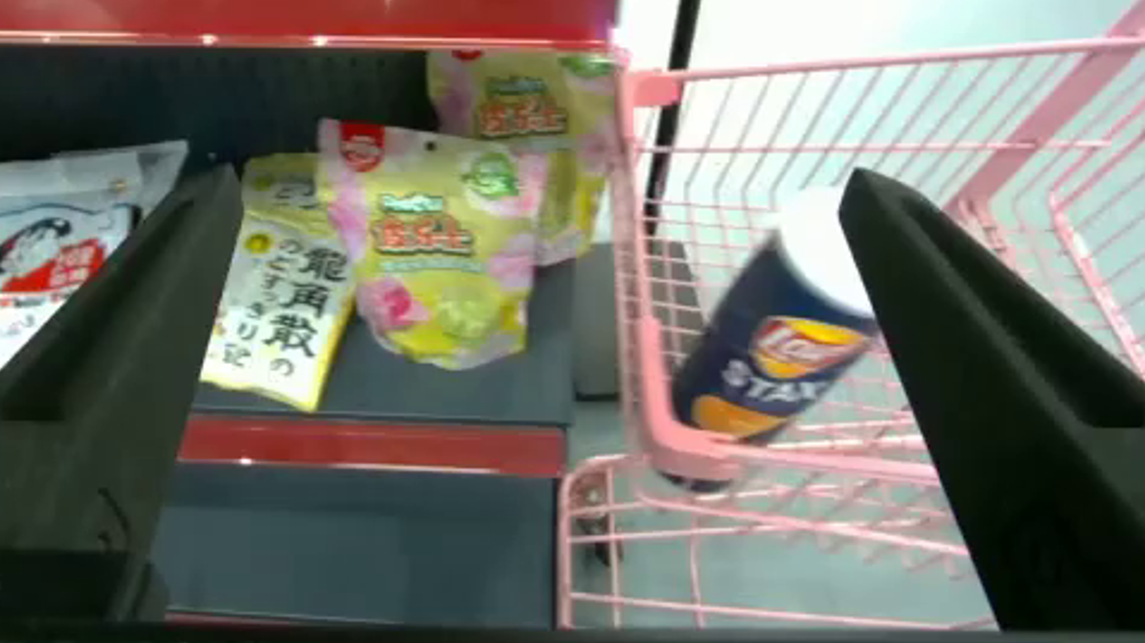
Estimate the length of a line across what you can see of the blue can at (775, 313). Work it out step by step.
True span ≈ 6.1 cm
Endpoints: (733, 286), (849, 362)
Span in the image = √((849 − 733)² + (362 − 286)²) = 139 px
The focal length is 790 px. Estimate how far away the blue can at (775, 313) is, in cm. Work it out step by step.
Distance from the camera = focal length × true span ÷ span in the image = 790 × 6.1 ÷ 139 = 34.7 cm
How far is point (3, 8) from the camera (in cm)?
32.8
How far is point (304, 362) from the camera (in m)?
0.642
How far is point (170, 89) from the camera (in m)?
0.753
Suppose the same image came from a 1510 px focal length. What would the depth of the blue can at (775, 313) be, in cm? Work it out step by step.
Distance from the camera = focal length × true span ÷ span in the image = 1510 × 6.1 ÷ 139 = 66.3 cm
